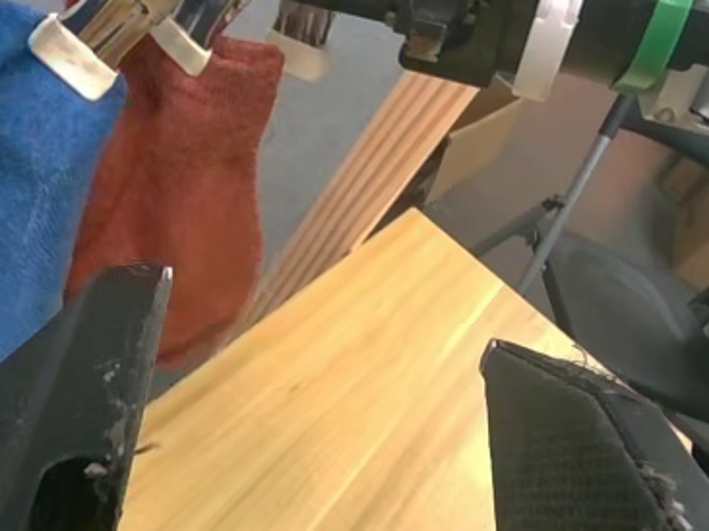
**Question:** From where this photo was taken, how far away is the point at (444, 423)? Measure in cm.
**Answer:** about 47.7 centimetres

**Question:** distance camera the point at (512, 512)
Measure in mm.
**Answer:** about 91 millimetres

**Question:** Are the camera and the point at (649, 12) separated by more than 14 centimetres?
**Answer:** yep

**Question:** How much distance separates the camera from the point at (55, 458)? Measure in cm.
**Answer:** about 6.0 centimetres

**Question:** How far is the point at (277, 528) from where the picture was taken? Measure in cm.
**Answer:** about 37.3 centimetres

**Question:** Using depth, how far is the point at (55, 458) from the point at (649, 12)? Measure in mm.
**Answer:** about 191 millimetres

